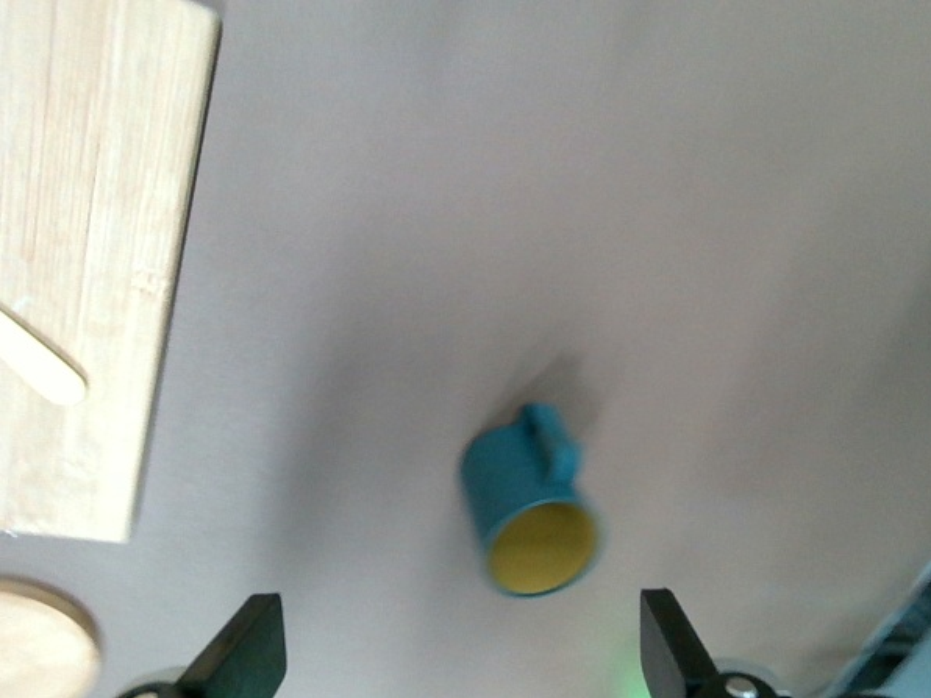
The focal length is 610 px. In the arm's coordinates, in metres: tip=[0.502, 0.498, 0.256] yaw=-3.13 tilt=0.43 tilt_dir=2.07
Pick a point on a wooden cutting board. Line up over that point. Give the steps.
Wooden cutting board: at (105, 78)
Where the gripper would land: (397, 287)
Error right in the image ≈ -0.129 m
Error up in the image ≈ 0.122 m
Image right, in the arm's axes = (cos(yaw), sin(yaw)) = (cos(-3.13), sin(-3.13)) = (-1.000, -0.012)
Image up, in the arm's axes = (-sin(yaw), cos(yaw)) = (0.012, -1.000)
Move = error right × image right + error up × image up = -0.129 × (-1.000, -0.012) + 0.122 × (0.012, -1.000) = (0.130, -0.120) m
Target = tip + move = (0.502, 0.498) + (0.130, -0.120) = (0.632, 0.378) m
Distance to move = √(0.130² + (-0.120)²) = 0.177 m
Lined up already (within 0.02 m)? 0.177 ≥ 0.02, so no
